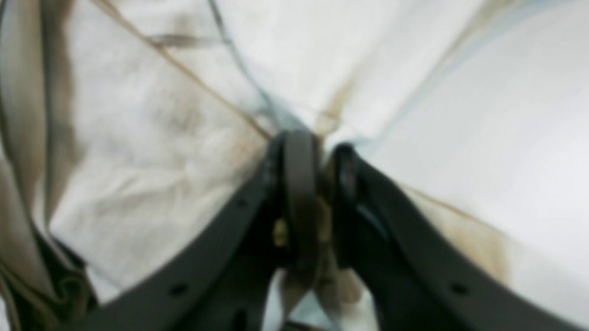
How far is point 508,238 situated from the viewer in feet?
0.342

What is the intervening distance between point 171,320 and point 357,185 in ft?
0.195

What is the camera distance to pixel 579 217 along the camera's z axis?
9.6 centimetres

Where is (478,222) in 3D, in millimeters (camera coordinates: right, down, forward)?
(63, 19, 105)

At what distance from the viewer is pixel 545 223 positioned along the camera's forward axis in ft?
0.326

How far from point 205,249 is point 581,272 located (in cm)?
12.1

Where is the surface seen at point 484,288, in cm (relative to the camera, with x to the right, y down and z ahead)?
(3.4, 2.2, 5.5)

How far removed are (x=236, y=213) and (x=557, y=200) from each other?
10.1 centimetres

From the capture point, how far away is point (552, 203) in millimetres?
98

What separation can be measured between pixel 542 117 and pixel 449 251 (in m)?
0.063

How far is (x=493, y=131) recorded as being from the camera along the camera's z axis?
0.329 feet

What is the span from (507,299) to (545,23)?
8.4 cm

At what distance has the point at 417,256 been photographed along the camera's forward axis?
2.48 inches

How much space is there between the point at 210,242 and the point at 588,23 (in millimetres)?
119

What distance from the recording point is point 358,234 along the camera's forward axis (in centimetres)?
9.0

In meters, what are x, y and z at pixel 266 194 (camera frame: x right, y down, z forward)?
(-0.008, 0.008, 0.091)

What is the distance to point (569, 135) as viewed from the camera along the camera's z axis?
9.2cm

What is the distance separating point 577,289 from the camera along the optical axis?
101 mm
